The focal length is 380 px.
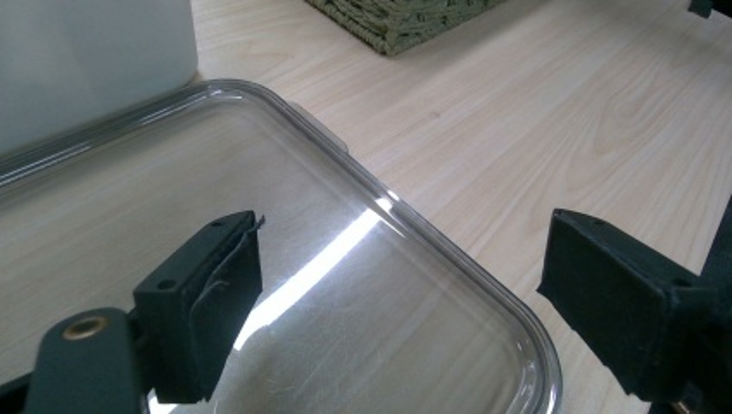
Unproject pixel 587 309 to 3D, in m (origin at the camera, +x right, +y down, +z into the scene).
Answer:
(0.042, 0.020, 0.070)

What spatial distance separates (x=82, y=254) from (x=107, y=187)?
0.030 meters

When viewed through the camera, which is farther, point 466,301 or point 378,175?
point 378,175

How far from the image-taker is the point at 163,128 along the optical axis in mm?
171

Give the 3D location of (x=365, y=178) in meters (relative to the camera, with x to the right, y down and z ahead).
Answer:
(0.000, -0.013, 0.174)

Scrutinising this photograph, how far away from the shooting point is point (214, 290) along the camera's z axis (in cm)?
7.3

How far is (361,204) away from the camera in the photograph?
6.56 inches

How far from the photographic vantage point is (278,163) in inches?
6.74

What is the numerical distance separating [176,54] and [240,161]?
57 mm

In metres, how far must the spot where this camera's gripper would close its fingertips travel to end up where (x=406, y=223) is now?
0.053

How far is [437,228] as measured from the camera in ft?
0.546

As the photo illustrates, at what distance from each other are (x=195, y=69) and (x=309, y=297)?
0.132 meters

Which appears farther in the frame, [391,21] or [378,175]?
[391,21]

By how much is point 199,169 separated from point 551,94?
0.717 ft

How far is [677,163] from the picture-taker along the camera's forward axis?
22.6 centimetres

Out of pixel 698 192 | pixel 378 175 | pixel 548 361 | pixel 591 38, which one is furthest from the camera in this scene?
pixel 591 38

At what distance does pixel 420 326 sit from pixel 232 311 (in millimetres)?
80

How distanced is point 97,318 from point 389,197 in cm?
12.5

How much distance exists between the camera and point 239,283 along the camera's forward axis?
84 mm

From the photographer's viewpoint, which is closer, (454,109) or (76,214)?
(76,214)

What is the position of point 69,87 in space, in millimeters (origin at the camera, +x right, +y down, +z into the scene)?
(-114, -46, 143)

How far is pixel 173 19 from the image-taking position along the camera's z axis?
15.7 centimetres

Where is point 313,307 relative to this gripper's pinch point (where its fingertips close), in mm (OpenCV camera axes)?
(-29, 31, 24)

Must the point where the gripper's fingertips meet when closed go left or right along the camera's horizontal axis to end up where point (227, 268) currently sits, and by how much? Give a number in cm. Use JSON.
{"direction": "left", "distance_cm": 4.0}

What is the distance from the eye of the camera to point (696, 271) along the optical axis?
0.588 feet

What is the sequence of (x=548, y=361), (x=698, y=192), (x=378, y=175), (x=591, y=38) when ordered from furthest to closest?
(x=591, y=38), (x=698, y=192), (x=378, y=175), (x=548, y=361)

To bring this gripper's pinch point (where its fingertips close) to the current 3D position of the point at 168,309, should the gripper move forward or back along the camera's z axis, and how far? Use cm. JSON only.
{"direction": "back", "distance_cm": 5.0}
